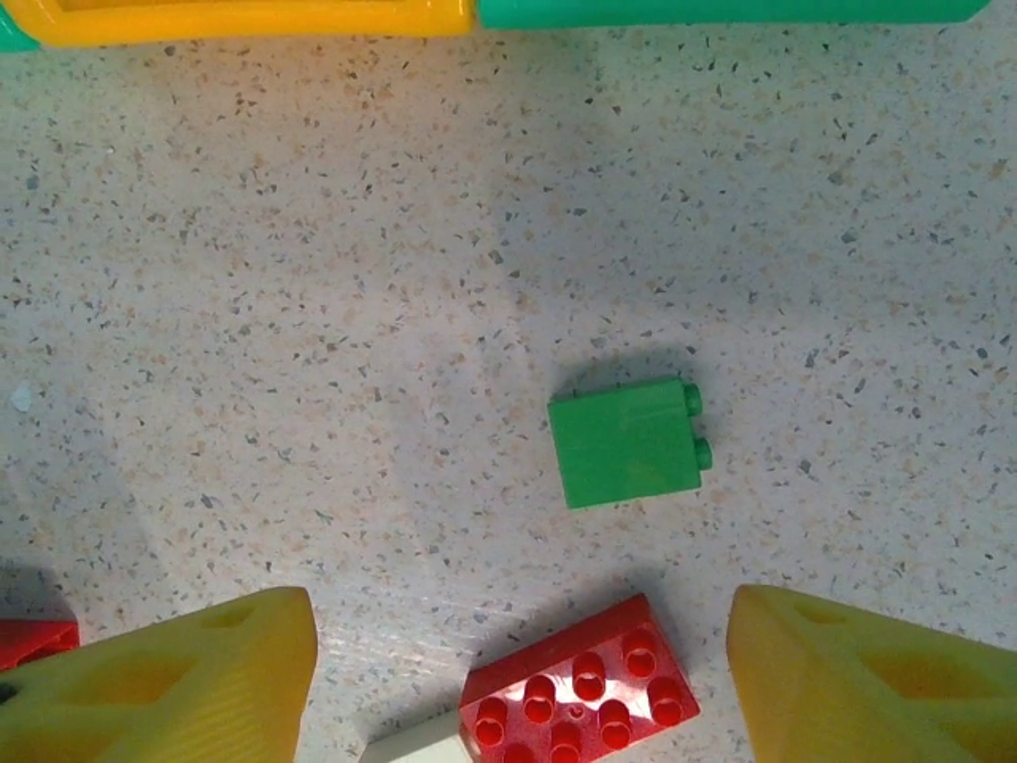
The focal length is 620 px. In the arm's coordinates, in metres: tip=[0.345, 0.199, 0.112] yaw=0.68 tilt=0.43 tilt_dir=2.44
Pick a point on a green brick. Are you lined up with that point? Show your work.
Green brick: at (630, 444)
Where the gripper would land: (546, 486)
Error right in the picture: about 0.024 m
Error up in the picture: about 0.015 m
Picture right, in the arm's axes = (cos(yaw), sin(yaw)) = (cos(0.68), sin(0.68)) = (0.778, 0.629)
Picture up, in the arm's axes = (-sin(yaw), cos(yaw)) = (-0.629, 0.778)
Move = error right * picture right + error up * picture up = 0.024 * (0.778, 0.629) + 0.015 * (-0.629, 0.778) = (0.009, 0.027) m
New position = tip + move = (0.345, 0.199) + (0.009, 0.027) = (0.354, 0.226) m
Distance to move = sqrt(0.009^2 + 0.027^2) = 0.028 m
Lined up (within 0.02 m)? 0.028 >= 0.02, so no
